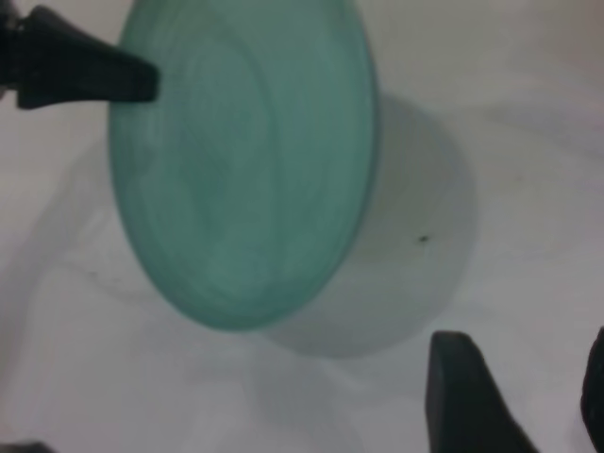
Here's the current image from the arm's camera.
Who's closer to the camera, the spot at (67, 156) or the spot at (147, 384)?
the spot at (147, 384)

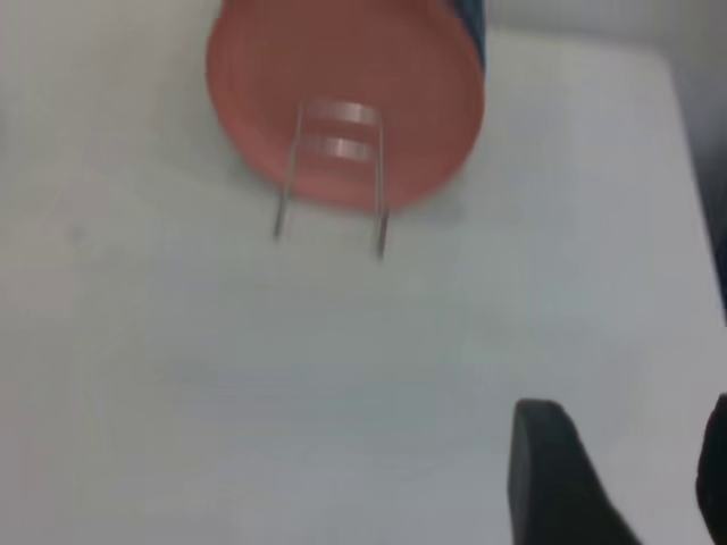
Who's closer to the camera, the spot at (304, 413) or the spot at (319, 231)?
the spot at (304, 413)

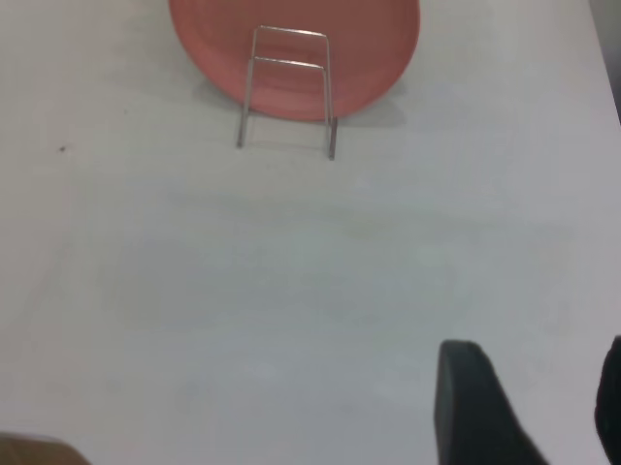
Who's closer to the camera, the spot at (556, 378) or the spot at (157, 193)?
the spot at (556, 378)

